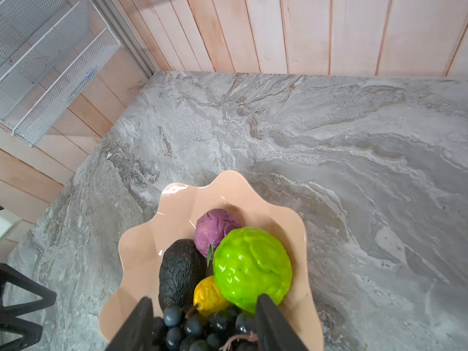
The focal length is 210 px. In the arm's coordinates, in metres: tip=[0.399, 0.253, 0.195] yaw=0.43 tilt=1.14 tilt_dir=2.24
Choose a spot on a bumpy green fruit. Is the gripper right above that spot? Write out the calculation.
Bumpy green fruit: pixel (251, 263)
Going straight down, the gripper lands at: (277, 328)
Offset right in the picture ≈ 0.004 m
Offset up in the picture ≈ 0.041 m
Picture right, in the arm's axes = (cos(yaw), sin(yaw)) = (cos(0.43), sin(0.43)) = (0.909, 0.417)
Picture up, in the arm's axes = (-sin(yaw), cos(yaw)) = (-0.417, 0.909)
Move = offset right * picture right + offset up * picture up = 0.004 * (0.909, 0.417) + 0.041 * (-0.417, 0.909) = (-0.013, 0.039) m
New position = tip + move = (0.399, 0.253) + (-0.013, 0.039) = (0.386, 0.292) m
Distance to move = sqrt((-0.013)^2 + 0.039^2) = 0.041 m
Lined up (within 0.02 m)? 0.041 >= 0.02, so no
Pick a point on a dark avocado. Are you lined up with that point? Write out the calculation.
Dark avocado: pixel (184, 263)
Going straight down, the gripper lands at: (277, 328)
Offset right in the picture ≈ -0.084 m
Offset up in the picture ≈ 0.062 m
Picture right, in the arm's axes = (cos(yaw), sin(yaw)) = (cos(0.43), sin(0.43)) = (0.909, 0.417)
Picture up, in the arm's axes = (-sin(yaw), cos(yaw)) = (-0.417, 0.909)
Move = offset right * picture right + offset up * picture up = -0.084 * (0.909, 0.417) + 0.062 * (-0.417, 0.909) = (-0.102, 0.021) m
New position = tip + move = (0.399, 0.253) + (-0.102, 0.021) = (0.297, 0.274) m
Distance to move = sqrt((-0.102)^2 + 0.021^2) = 0.104 m
Lined up (within 0.02 m)? 0.104 >= 0.02, so no
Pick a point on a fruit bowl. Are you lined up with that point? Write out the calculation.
Fruit bowl: pixel (186, 201)
Going straight down, the gripper lands at: (277, 328)
Offset right in the picture ≈ -0.088 m
Offset up in the picture ≈ 0.146 m
Picture right, in the arm's axes = (cos(yaw), sin(yaw)) = (cos(0.43), sin(0.43)) = (0.909, 0.417)
Picture up, in the arm's axes = (-sin(yaw), cos(yaw)) = (-0.417, 0.909)
Move = offset right * picture right + offset up * picture up = -0.088 * (0.909, 0.417) + 0.146 * (-0.417, 0.909) = (-0.141, 0.096) m
New position = tip + move = (0.399, 0.253) + (-0.141, 0.096) = (0.258, 0.349) m
Distance to move = sqrt((-0.141)^2 + 0.096^2) = 0.171 m
Lined up (within 0.02 m)? 0.171 >= 0.02, so no
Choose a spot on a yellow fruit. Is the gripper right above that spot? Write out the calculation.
Yellow fruit: pixel (209, 299)
Going straight down, the gripper lands at: (277, 328)
Offset right in the picture ≈ -0.051 m
Offset up in the picture ≈ 0.022 m
Picture right, in the arm's axes = (cos(yaw), sin(yaw)) = (cos(0.43), sin(0.43)) = (0.909, 0.417)
Picture up, in the arm's axes = (-sin(yaw), cos(yaw)) = (-0.417, 0.909)
Move = offset right * picture right + offset up * picture up = -0.051 * (0.909, 0.417) + 0.022 * (-0.417, 0.909) = (-0.056, -0.001) m
New position = tip + move = (0.399, 0.253) + (-0.056, -0.001) = (0.343, 0.252) m
Distance to move = sqrt((-0.056)^2 + (-0.001)^2) = 0.056 m
Lined up (within 0.02 m)? 0.056 >= 0.02, so no
